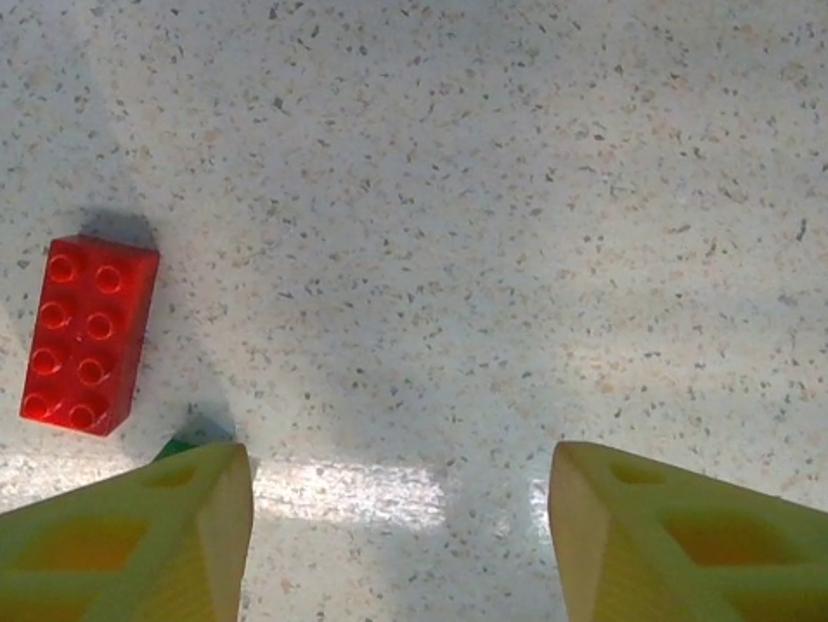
1. Figure out whether the red lego at pixel (89,333) lies left or right of the hand. Reply in plain English.
Left.
2. How far in front of the end effector tip, along its axis, is the red lego at pixel (89,333)? Round it. Reply in plain English.
Around 0.12 meters to go.
